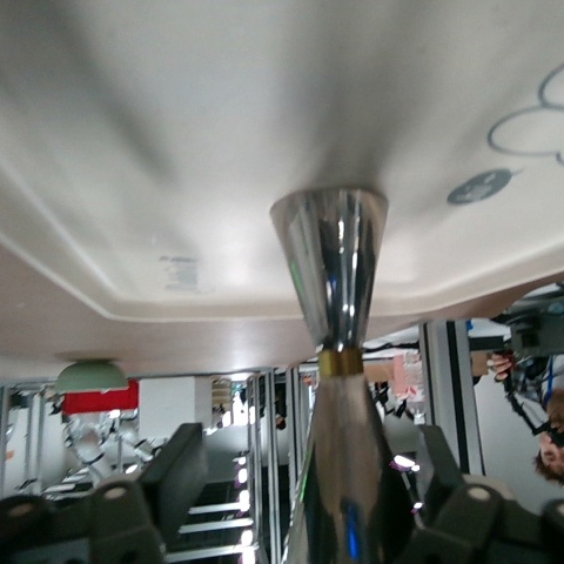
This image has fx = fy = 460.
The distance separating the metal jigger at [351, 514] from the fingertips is 0.04 metres.
